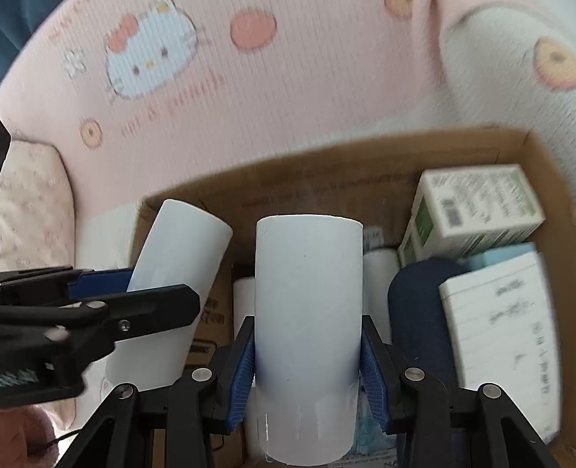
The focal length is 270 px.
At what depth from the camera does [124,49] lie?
263 millimetres

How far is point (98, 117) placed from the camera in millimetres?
331

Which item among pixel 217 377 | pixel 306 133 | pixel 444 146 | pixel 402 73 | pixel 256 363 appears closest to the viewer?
pixel 217 377

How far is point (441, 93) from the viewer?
237 millimetres

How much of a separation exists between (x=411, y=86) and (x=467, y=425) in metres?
0.348

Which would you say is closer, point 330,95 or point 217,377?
point 217,377

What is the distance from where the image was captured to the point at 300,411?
0.287 feet

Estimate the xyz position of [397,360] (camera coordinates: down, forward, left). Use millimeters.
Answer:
(44, 82, -38)

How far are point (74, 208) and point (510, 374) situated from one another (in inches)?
28.11

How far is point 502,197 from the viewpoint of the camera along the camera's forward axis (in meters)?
0.121

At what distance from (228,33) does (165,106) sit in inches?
5.42

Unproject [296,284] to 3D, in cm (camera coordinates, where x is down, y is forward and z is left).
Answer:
(1.8, 9.4, -0.3)

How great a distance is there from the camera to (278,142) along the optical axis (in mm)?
368

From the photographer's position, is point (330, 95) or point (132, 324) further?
point (330, 95)

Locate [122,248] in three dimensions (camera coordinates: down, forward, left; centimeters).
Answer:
(2.5, 49.8, 35.2)

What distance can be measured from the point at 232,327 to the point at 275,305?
183mm

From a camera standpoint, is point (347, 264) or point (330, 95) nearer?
point (347, 264)

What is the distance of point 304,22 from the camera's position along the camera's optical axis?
263 millimetres

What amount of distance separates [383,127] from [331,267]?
31.2cm

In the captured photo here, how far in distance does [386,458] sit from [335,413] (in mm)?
162

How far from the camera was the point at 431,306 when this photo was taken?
0.138m

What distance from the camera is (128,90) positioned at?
310 mm

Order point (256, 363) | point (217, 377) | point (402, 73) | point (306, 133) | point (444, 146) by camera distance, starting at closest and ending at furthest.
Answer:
1. point (217, 377)
2. point (256, 363)
3. point (444, 146)
4. point (402, 73)
5. point (306, 133)
